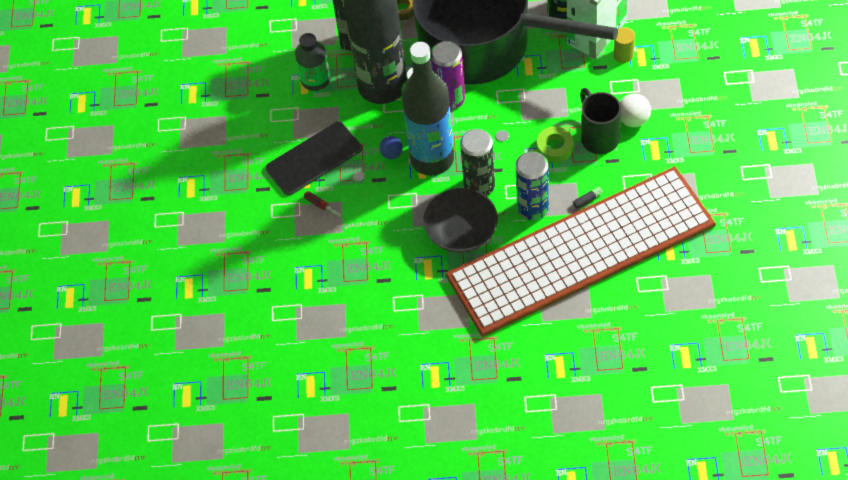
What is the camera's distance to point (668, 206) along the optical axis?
2905 millimetres

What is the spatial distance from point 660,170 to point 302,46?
64.6 centimetres

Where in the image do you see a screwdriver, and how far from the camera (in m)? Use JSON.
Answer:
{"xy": [320, 203], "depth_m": 2.956}

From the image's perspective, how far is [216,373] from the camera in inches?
110.96

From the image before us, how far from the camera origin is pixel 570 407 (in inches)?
108.06

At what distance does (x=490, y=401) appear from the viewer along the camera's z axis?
276.0 centimetres

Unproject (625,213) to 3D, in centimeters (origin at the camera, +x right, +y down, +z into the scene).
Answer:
(33.3, -4.4, 290.7)

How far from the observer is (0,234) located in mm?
2986

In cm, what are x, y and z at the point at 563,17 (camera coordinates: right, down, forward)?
(24.8, -39.5, 311.8)

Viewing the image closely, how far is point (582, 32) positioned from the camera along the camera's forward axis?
2966 millimetres

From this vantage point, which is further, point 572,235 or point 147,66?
point 147,66

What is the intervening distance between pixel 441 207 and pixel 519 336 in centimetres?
27.0

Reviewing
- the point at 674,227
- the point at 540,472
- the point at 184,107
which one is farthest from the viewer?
the point at 184,107

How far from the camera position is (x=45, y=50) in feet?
10.457

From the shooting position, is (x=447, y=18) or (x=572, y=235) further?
(x=447, y=18)

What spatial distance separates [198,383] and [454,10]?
2.770ft

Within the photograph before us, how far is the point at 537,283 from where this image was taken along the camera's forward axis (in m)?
2.849

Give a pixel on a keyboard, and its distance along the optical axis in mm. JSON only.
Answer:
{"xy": [579, 251], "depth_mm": 2871}

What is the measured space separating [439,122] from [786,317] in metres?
0.639
